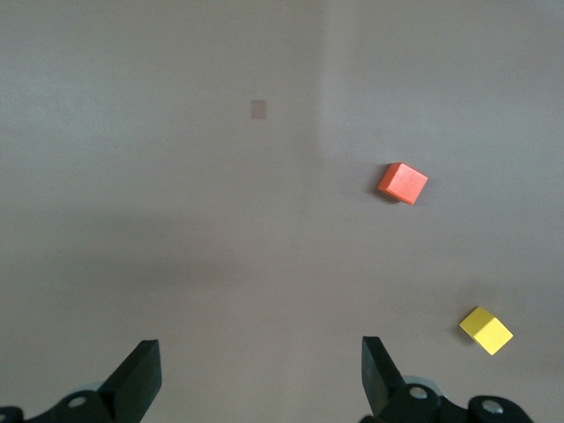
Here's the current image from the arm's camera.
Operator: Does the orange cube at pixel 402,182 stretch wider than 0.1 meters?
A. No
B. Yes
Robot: A
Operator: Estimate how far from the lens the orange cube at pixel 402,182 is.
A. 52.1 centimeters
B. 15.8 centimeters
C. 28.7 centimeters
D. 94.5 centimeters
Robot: A
